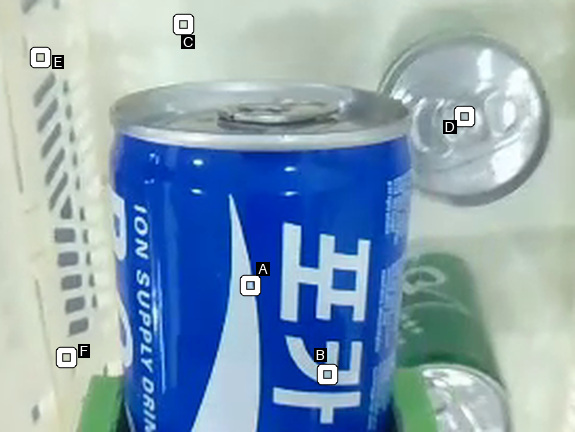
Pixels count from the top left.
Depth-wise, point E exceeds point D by 8.7 cm.
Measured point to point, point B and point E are 23.7 cm apart.
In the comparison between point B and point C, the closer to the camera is point B.
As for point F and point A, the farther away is point F.
